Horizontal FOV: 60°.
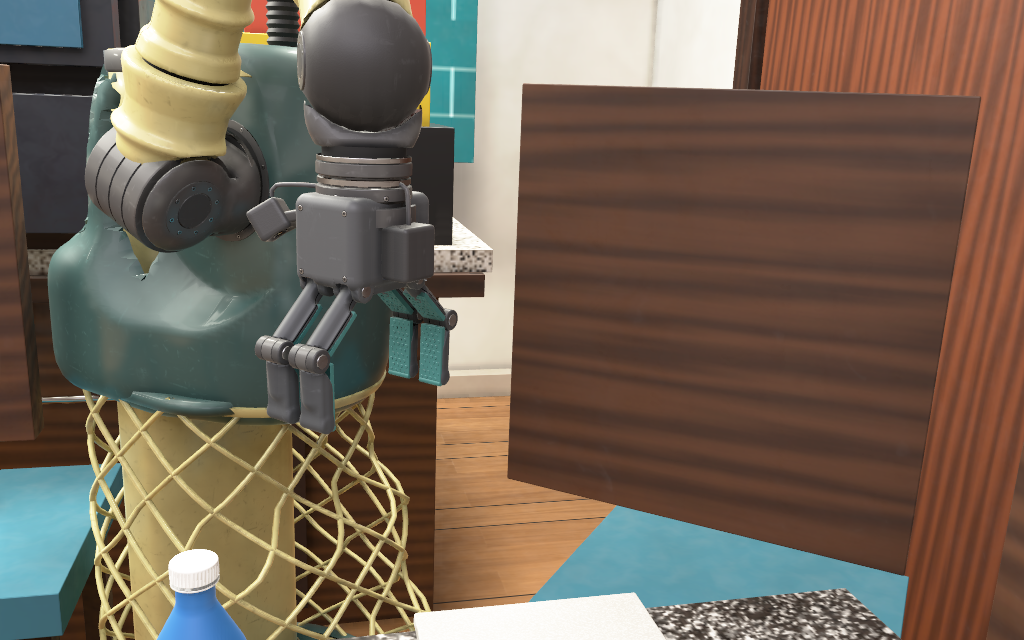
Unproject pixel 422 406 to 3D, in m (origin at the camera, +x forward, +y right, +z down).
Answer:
(2.039, -0.207, 0.200)

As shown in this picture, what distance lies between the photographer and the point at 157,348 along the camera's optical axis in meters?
1.163

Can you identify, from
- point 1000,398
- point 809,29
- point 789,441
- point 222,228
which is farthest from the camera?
point 809,29

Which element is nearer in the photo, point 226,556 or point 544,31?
point 226,556

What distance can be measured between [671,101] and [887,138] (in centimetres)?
22.3

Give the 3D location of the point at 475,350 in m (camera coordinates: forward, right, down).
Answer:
(3.835, -0.159, 0.133)

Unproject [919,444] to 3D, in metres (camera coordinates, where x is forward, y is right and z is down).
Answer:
(0.911, 0.421, 0.129)

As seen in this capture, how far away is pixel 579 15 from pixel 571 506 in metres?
1.995

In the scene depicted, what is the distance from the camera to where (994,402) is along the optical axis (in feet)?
5.763

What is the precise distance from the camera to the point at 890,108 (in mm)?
861

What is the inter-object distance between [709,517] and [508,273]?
2.795 meters

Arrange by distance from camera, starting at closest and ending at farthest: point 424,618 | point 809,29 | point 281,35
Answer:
1. point 424,618
2. point 281,35
3. point 809,29

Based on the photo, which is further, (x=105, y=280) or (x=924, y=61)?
(x=924, y=61)

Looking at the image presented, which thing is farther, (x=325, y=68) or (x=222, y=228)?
(x=222, y=228)

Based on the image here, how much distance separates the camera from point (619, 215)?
39.75 inches

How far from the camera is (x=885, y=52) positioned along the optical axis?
81.21 inches

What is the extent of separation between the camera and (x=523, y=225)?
3.503ft

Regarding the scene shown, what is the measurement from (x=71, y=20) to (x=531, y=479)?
1.122 m

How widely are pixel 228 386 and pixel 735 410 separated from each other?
2.110 feet

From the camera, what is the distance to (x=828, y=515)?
0.969 metres

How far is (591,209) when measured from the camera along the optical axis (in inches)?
40.30

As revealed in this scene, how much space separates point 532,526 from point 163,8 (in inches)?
79.60

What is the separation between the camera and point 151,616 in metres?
1.363
